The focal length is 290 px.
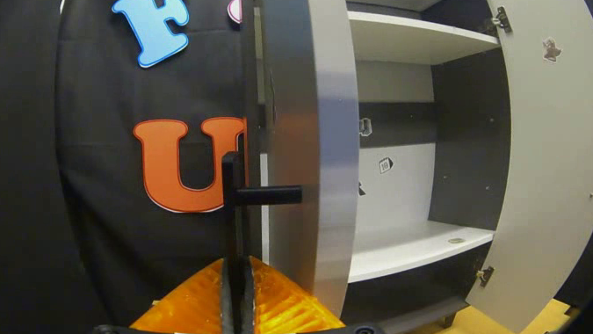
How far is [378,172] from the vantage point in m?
0.671

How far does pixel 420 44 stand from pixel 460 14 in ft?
0.583

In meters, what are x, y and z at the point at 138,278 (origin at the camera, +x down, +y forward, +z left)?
(0.419, 0.726, 0.473)

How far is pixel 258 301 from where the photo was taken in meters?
0.101

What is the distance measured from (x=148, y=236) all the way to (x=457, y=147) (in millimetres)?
870

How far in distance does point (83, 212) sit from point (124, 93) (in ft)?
1.370

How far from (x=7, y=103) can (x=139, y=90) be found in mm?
391

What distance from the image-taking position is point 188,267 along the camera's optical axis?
777 millimetres

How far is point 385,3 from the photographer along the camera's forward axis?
56.8 centimetres

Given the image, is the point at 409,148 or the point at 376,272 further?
the point at 409,148

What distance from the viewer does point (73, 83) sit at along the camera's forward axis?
22.91 inches

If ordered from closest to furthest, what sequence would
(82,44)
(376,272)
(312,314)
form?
(312,314) → (376,272) → (82,44)

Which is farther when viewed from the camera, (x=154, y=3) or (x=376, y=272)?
(x=154, y=3)

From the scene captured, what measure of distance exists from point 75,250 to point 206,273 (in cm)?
79.5

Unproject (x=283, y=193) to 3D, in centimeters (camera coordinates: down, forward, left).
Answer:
(1.5, 13.3, 0.6)

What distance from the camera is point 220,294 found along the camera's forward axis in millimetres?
103

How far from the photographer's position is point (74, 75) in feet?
1.900

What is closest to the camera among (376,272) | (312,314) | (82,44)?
(312,314)

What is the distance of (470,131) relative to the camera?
547 mm

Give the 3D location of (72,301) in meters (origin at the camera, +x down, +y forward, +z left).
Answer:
(0.512, 0.573, 0.650)

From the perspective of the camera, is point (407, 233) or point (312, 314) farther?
point (407, 233)

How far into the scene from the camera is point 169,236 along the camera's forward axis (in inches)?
29.21

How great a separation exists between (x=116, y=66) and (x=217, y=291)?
799mm
